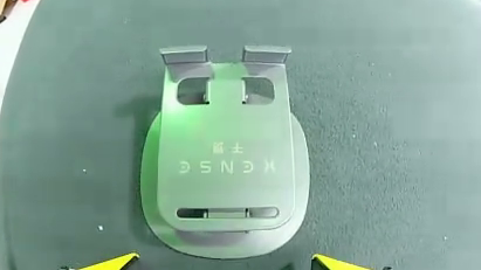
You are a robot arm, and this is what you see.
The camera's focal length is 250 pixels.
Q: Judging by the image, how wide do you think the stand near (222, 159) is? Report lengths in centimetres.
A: 8.4 centimetres
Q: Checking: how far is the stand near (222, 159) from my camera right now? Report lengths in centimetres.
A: 10.3 centimetres
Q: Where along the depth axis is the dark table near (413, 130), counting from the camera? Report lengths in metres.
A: 0.126 metres
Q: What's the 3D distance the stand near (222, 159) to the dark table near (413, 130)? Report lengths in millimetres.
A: 127 millimetres
